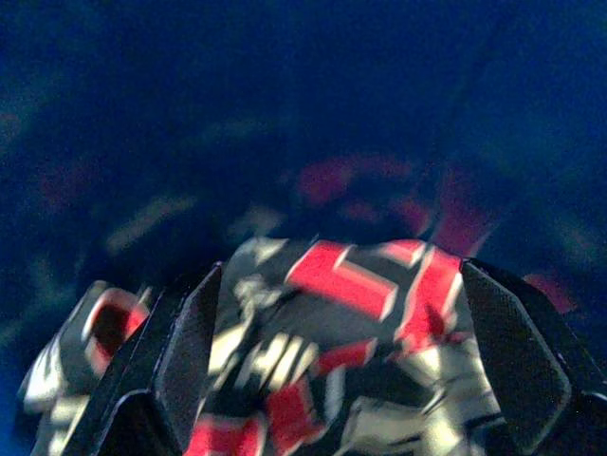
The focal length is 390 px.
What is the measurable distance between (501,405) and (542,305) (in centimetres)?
2.5

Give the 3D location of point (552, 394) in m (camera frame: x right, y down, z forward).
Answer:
(0.045, 0.030, 0.070)

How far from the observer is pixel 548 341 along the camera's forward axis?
73 mm

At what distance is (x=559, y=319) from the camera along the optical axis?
0.251ft

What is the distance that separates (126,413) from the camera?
0.063m

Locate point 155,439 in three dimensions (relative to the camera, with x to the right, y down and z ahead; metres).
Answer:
(-0.027, 0.038, 0.069)

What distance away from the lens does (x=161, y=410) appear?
68 millimetres

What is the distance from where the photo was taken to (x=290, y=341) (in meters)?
0.179

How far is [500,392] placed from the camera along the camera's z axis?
8.7 centimetres

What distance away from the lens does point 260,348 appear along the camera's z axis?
0.178 meters

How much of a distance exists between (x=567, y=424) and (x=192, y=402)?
0.237 feet

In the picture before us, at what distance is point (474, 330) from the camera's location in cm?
10.9

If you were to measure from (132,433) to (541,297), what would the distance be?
3.33 inches

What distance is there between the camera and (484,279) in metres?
0.097

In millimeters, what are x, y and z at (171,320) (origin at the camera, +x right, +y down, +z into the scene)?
(-27, 19, 78)

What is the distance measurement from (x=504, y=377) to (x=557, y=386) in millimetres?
19
